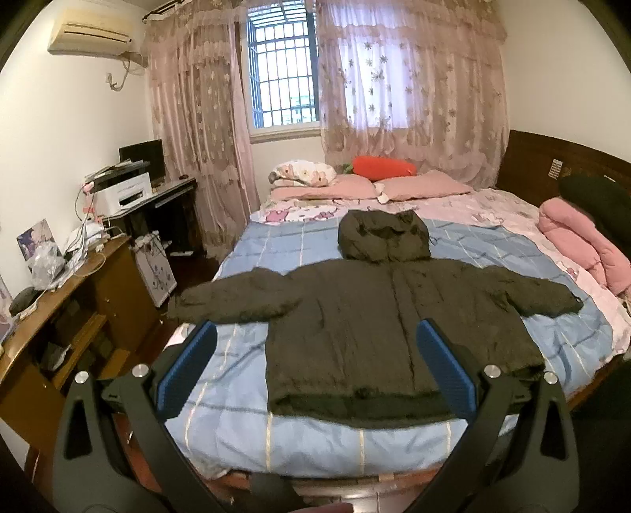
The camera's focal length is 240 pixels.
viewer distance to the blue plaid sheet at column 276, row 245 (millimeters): 975
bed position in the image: column 252, row 430
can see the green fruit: No.
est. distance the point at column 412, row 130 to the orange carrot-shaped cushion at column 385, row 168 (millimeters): 411
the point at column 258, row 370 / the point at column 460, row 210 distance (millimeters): 1281
